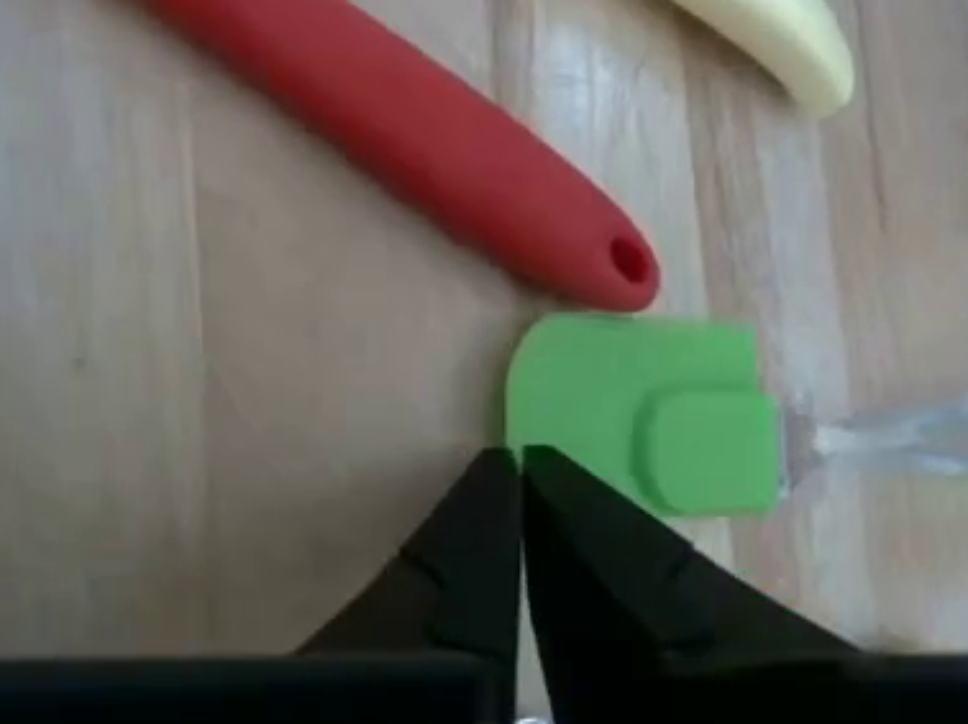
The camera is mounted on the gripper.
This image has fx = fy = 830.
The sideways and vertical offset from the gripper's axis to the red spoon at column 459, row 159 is one centimetre to the left and four centimetres up.
